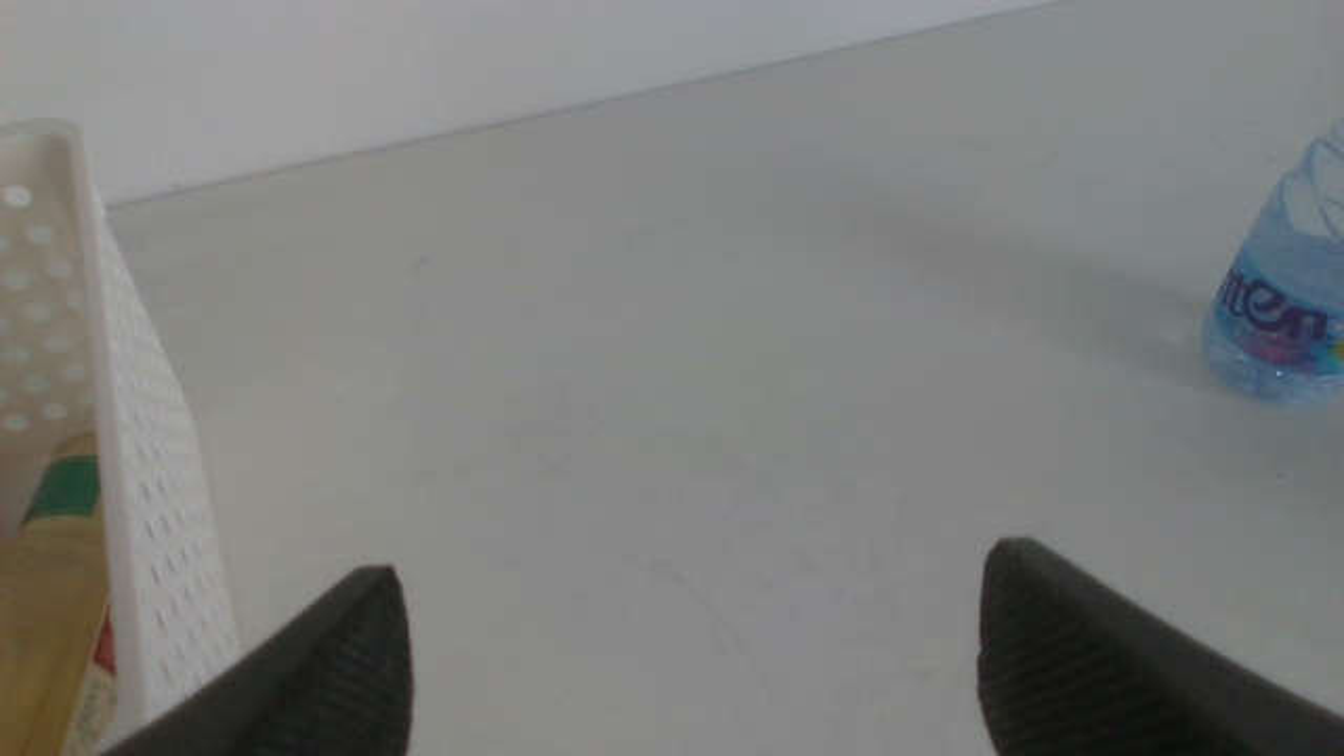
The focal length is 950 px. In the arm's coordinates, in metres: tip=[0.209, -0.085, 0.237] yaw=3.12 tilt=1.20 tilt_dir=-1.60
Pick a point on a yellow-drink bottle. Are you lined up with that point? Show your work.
Yellow-drink bottle: at (53, 612)
Going straight down, the gripper lands: below the image
Gap right in the image ≈ -0.197 m
Gap up in the image ≈ 0.106 m
Image right, in the arm's axes = (cos(yaw), sin(yaw)) = (cos(3.12), sin(3.12)) = (-1.000, 0.022)
Image up, in the arm's axes = (-sin(yaw), cos(yaw)) = (-0.022, -1.000)
Move = gap right · image right + gap up · image up = -0.197 · (-1.000, 0.022) + 0.106 · (-0.022, -1.000) = (0.195, -0.110) m
Goal = tip + move = (0.209, -0.085) + (0.195, -0.110) = (0.404, -0.195) m
Distance to move = √(0.195² + (-0.110)²) = 0.224 m
Lined up (within 0.02 m)? 0.224 ≥ 0.02, so no
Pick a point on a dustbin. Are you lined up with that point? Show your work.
Dustbin: at (127, 463)
Going straight down, the gripper lands: below the image
Gap right in the image ≈ -0.139 m
Gap up in the image ≈ 0.096 m
Image right, in the arm's axes = (cos(yaw), sin(yaw)) = (cos(3.12), sin(3.12)) = (-1.000, 0.022)
Image up, in the arm's axes = (-sin(yaw), cos(yaw)) = (-0.022, -1.000)
Move = gap right · image right + gap up · image up = -0.139 · (-1.000, 0.022) + 0.096 · (-0.022, -1.000) = (0.137, -0.099) m
Goal = tip + move = (0.209, -0.085) + (0.137, -0.099) = (0.346, -0.184) m
Distance to move = √(0.137² + (-0.099)²) = 0.169 m
Lined up (within 0.02 m)? 0.169 ≥ 0.02, so no
